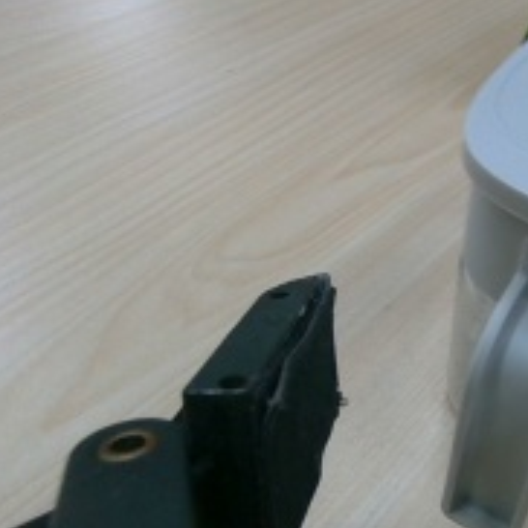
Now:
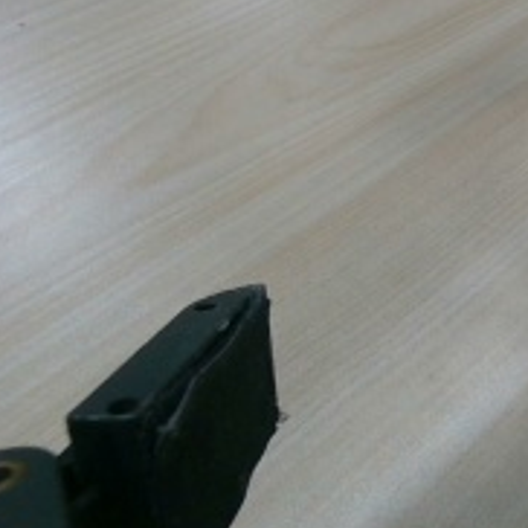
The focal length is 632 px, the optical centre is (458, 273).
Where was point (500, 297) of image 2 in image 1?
[400, 522]
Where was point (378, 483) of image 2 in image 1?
out of view
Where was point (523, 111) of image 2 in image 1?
[411, 319]
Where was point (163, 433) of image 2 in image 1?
on the gripper
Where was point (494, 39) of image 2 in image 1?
[382, 241]
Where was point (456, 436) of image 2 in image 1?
out of view
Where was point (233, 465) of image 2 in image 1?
on the gripper
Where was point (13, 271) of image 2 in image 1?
out of view
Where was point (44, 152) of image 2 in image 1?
out of view
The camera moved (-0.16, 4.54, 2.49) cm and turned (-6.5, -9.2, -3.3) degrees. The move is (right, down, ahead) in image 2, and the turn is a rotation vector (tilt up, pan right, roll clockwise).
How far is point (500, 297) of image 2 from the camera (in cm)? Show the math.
Match in image 1: (400, 522)
Lens distortion: small
With the camera's turn undone = (400, 522) rotated by (6.5, 9.2, 3.3) degrees = (490, 441)
Shift in y = 441 - 297 = 144 px
Pixels from centre = 441 - 273 = 168 px
Depth = (focal length * move down - pixels from centre * move ahead) / shift = (632 * 4.54 - 168 * 2.49) / 144 = (2869.28 - 418.32) / 144 = 2450.96 / 144 = 17.0 cm
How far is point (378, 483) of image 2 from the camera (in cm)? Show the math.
Match in image 1: out of view, so can't triangulate
Depth by eye: about 13.7 cm
